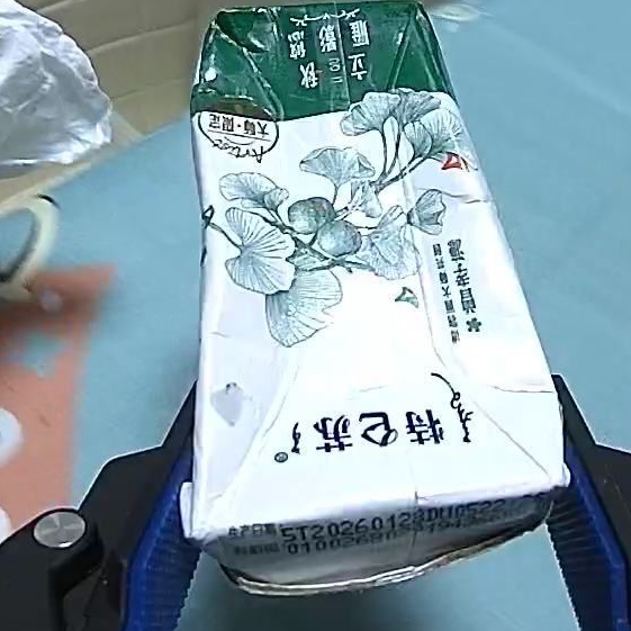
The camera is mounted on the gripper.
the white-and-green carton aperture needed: 2 in
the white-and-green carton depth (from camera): 4 in
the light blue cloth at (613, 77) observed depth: 14 in
